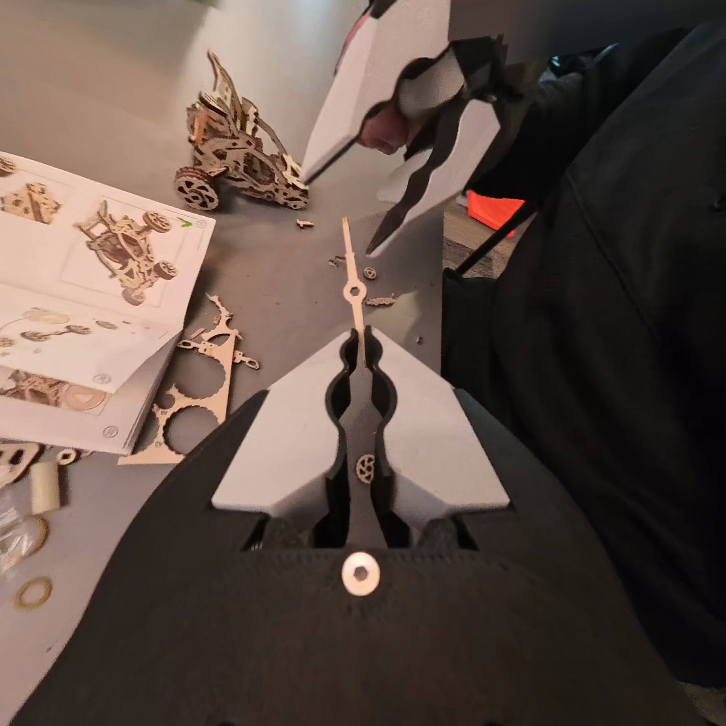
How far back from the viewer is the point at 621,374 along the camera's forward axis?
190 millimetres

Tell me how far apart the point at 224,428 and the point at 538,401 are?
224mm

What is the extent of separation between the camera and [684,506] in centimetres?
16.9

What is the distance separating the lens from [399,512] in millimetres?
72

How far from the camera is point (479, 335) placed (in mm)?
300

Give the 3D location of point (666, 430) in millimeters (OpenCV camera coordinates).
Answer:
(172, 38, 172)

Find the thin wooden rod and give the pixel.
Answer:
(353, 290)

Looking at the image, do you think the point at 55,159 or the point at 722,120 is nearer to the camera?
the point at 722,120

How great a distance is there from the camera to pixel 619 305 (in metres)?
0.198

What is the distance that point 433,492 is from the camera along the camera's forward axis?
6.5 cm

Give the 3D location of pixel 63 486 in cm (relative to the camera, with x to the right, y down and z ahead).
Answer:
(-16.7, 6.9, 17.0)

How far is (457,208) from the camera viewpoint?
161.0 cm

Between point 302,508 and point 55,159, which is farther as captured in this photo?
point 55,159

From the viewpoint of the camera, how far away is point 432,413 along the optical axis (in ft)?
0.281

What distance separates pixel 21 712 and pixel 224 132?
0.325m

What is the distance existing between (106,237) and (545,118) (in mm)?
384

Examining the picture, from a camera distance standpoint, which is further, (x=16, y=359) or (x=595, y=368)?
(x=595, y=368)

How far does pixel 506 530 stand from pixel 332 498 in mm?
38
